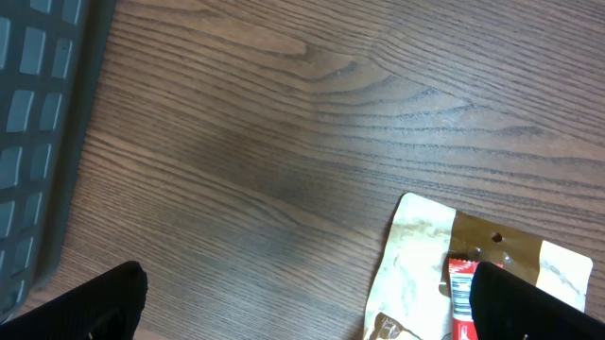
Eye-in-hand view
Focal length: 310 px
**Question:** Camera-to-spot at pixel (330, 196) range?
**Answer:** 248 mm

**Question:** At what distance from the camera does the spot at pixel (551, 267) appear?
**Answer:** 233 mm

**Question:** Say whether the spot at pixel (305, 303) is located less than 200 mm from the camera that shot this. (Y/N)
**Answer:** N

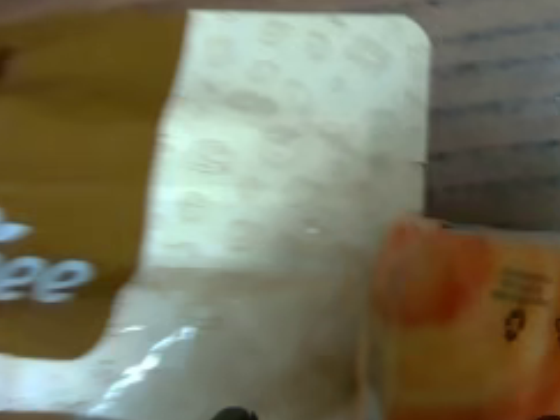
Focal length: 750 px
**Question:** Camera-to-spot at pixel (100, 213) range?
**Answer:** 128 mm

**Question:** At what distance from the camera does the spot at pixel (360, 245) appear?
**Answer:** 119 mm

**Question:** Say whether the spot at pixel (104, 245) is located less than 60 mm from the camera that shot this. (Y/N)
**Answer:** N

